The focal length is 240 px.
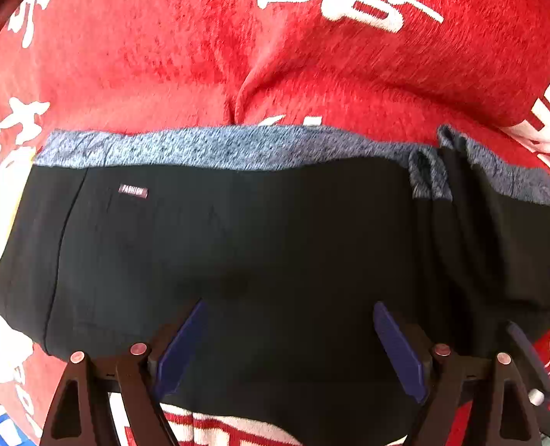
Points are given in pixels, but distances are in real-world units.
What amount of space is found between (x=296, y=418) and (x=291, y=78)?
279 mm

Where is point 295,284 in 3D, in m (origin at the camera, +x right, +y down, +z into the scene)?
(0.011, 0.034, 0.128)

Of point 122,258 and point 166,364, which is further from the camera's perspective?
point 122,258

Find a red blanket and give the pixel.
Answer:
(326,69)

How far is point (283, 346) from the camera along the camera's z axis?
114mm

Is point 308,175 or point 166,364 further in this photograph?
point 308,175

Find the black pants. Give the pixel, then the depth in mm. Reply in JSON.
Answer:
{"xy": [249, 242], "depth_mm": 141}

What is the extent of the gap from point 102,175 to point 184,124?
10.0cm

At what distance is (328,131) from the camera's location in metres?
0.172

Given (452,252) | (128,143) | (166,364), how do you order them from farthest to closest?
(128,143), (452,252), (166,364)

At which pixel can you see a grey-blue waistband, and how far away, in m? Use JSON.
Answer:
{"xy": [211, 147], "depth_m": 0.172}

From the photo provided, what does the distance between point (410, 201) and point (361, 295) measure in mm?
74

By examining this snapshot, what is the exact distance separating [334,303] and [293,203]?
64 millimetres

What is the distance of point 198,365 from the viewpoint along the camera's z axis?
0.114 m

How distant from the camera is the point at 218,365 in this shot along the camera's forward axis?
11.3 centimetres

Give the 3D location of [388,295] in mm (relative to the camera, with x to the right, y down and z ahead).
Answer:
(64, 40, 119)

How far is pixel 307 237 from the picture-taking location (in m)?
0.138

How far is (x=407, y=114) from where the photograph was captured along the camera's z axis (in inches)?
7.86

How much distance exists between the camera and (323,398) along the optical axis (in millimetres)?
101

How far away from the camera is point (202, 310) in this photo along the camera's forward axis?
104 mm
